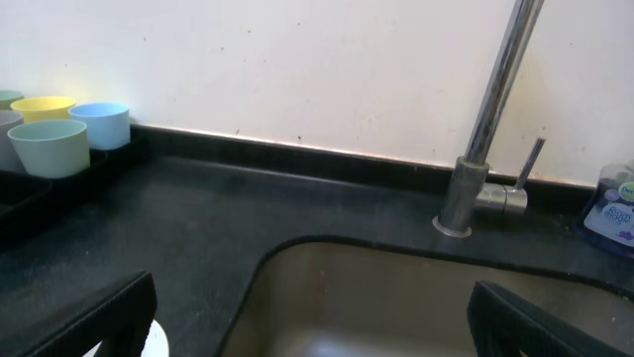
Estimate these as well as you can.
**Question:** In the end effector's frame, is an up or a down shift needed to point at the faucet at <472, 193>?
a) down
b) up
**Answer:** a)

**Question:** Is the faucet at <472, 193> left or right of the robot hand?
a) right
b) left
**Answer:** a)

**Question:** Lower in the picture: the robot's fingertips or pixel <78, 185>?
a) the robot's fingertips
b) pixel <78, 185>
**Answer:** a)

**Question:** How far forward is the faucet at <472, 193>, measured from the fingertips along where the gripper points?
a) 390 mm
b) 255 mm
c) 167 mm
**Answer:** b)

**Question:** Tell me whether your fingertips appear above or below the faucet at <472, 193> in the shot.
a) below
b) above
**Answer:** a)

